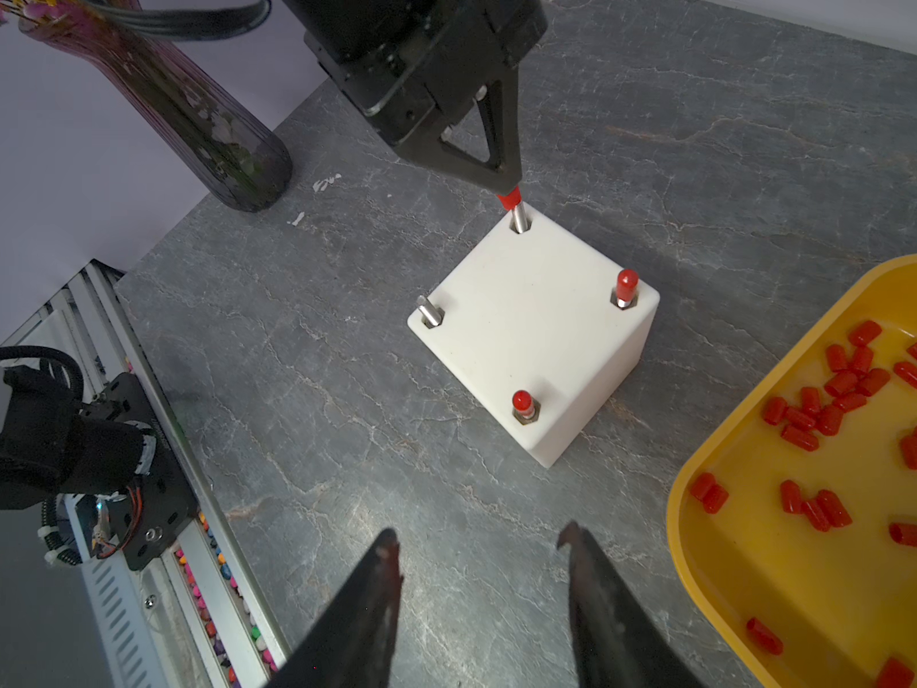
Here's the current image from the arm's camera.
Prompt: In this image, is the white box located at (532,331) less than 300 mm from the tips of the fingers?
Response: Yes.

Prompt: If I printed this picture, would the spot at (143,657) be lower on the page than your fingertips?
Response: Yes.

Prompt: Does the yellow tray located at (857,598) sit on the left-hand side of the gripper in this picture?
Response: No.

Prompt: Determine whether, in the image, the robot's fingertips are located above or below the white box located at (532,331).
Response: In the image, the robot's fingertips are below the white box located at (532,331).

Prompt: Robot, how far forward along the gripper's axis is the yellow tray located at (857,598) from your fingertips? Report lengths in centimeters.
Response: 7.7 cm more.

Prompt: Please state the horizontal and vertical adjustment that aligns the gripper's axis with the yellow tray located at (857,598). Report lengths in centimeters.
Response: Shift 22.0 cm right and 14.3 cm down.

